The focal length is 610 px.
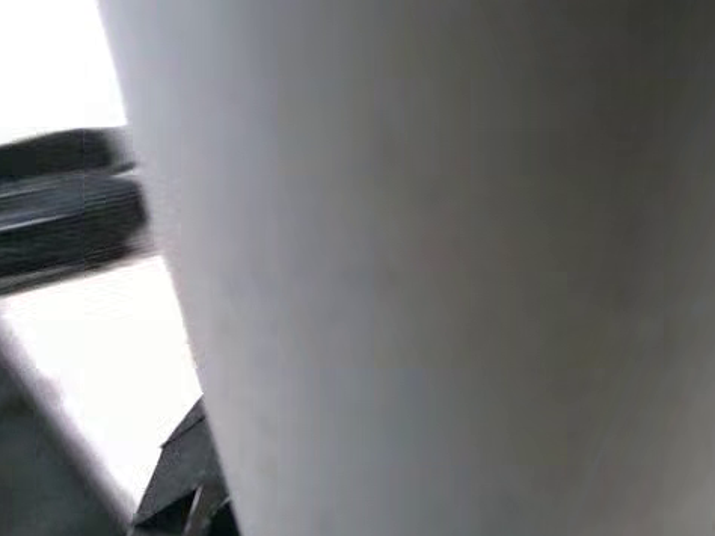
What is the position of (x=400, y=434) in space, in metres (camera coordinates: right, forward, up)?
(0.004, 0.053, -0.014)

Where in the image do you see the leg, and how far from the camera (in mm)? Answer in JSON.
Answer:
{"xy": [465, 233], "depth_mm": 45}

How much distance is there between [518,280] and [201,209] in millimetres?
27

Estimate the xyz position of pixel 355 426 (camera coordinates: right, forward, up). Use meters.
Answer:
(0.000, 0.054, -0.014)

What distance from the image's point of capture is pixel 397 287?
0.048m

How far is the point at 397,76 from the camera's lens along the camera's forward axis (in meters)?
0.042

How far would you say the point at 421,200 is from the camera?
45mm

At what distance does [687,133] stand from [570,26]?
12 mm

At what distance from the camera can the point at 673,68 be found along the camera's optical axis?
0.136ft

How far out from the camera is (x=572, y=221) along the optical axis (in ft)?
0.147

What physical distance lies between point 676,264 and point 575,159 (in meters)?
0.012

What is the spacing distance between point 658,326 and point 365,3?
0.033 metres

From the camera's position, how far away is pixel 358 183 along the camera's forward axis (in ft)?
0.149

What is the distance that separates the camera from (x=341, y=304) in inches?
1.94

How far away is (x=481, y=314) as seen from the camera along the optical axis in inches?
1.87
